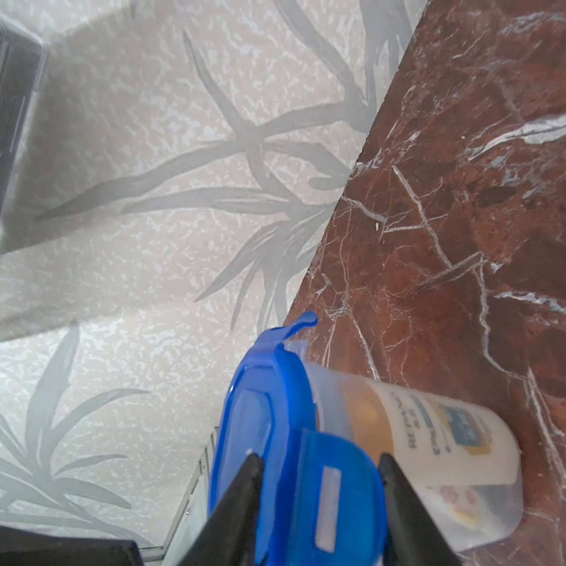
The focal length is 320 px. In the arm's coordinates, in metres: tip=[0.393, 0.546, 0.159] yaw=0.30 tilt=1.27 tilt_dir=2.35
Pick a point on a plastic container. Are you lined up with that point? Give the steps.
Plastic container: pixel (412, 430)
Spot straight below the gripper: (317, 466)
Offset right in the picture: about -0.006 m (measured in the arm's xy plane; from this camera angle, the point appears right of the landing spot)
Offset up in the picture: about 0.013 m
Picture right, in the arm's axes = (cos(yaw), sin(yaw)) = (cos(0.30), sin(0.30)) = (0.955, 0.296)
Picture up, in the arm's axes = (-sin(yaw), cos(yaw)) = (-0.296, 0.955)
Move = offset right * picture right + offset up * picture up = -0.006 * (0.955, 0.296) + 0.013 * (-0.296, 0.955) = (-0.010, 0.011) m
Target = tip + move = (0.393, 0.546) + (-0.010, 0.011) = (0.383, 0.557) m
Length of the move = sqrt((-0.010)^2 + 0.011^2) = 0.015 m
Lined up (within 0.02 m)? 0.015 < 0.02, so yes
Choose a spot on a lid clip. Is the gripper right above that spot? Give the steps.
Lid clip: pixel (338, 485)
Spot straight below the gripper: (317, 466)
Offset right in the picture: about 0.017 m
Offset up in the picture: about -0.005 m
Picture right, in the arm's axes = (cos(yaw), sin(yaw)) = (cos(0.30), sin(0.30)) = (0.955, 0.296)
Picture up, in the arm's axes = (-sin(yaw), cos(yaw)) = (-0.296, 0.955)
Move = offset right * picture right + offset up * picture up = 0.017 * (0.955, 0.296) + (-0.005) * (-0.296, 0.955) = (0.018, 0.000) m
Target = tip + move = (0.393, 0.546) + (0.018, 0.000) = (0.411, 0.546) m
Length of the move = sqrt(0.018^2 + 0.000^2) = 0.018 m
Lined up (within 0.02 m)? 0.018 < 0.02, so yes
